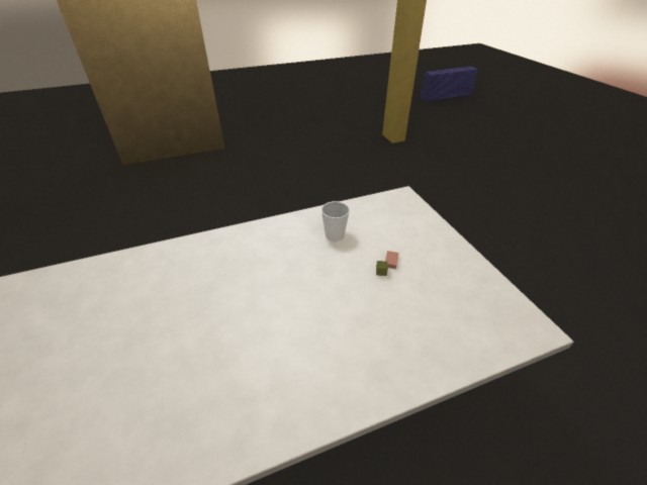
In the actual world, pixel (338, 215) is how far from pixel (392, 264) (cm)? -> 24.5
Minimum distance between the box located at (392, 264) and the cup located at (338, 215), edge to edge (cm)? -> 14.9
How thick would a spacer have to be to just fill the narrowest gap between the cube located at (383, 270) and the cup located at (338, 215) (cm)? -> 15.6
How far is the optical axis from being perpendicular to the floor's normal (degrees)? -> 41
